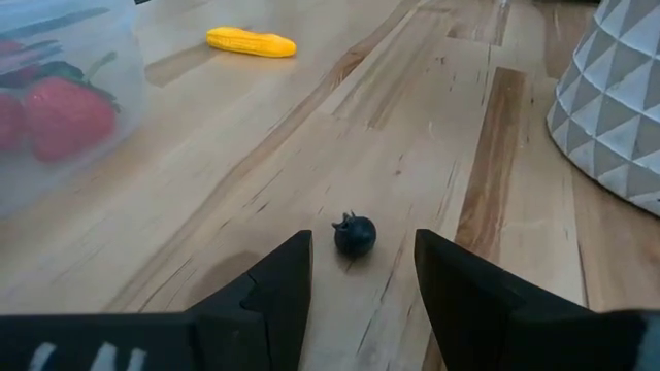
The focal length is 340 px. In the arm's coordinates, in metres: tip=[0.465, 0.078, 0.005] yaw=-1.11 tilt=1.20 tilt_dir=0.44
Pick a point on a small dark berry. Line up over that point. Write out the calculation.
Small dark berry: at (355, 236)
Spot straight below the gripper: (366, 256)
Gap right in the image ≈ -0.004 m
Gap up in the image ≈ 0.005 m
Image right, in the arm's axes = (cos(yaw), sin(yaw)) = (cos(-1.11), sin(-1.11)) = (0.445, -0.896)
Image up, in the arm's axes = (-sin(yaw), cos(yaw)) = (0.896, 0.445)
Move = gap right · image right + gap up · image up = -0.004 · (0.445, -0.896) + 0.005 · (0.896, 0.445) = (0.003, 0.006) m
Target = tip + move = (0.465, 0.078) + (0.003, 0.006) = (0.468, 0.084) m
Length of the move = √(0.003² + 0.006²) = 0.007 m
Lined up already (within 0.02 m)? 0.007 < 0.02, so yes
